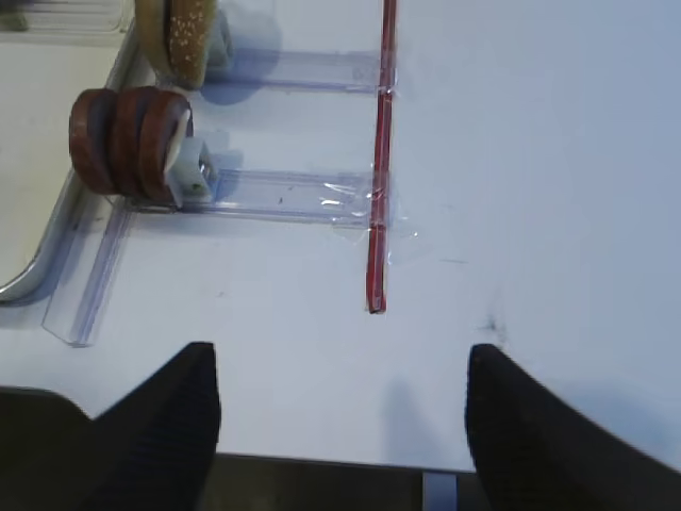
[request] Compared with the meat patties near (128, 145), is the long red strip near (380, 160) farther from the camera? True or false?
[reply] True
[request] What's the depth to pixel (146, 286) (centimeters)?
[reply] Approximately 31.4 cm
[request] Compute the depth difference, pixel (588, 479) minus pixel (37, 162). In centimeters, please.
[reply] Approximately -28.7 cm
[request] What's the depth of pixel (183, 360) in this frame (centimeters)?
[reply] Approximately 10.5 cm
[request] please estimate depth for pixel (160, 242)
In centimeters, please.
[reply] Approximately 32.9 cm
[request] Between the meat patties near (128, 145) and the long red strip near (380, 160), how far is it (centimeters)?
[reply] Approximately 16.1 cm
